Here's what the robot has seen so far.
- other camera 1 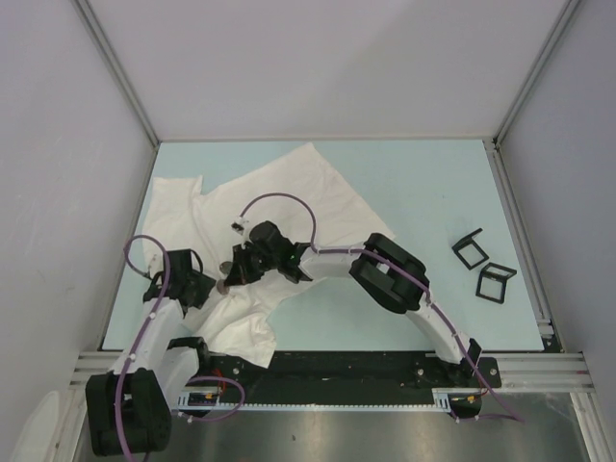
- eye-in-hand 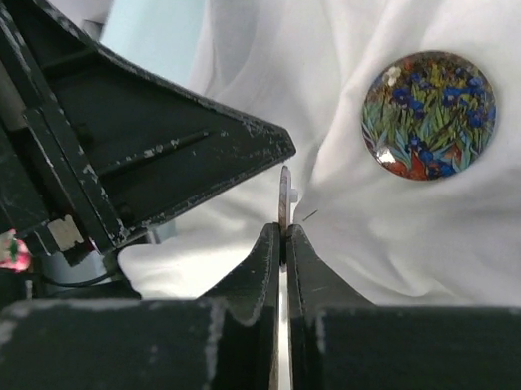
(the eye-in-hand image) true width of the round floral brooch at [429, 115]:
4.4 centimeters
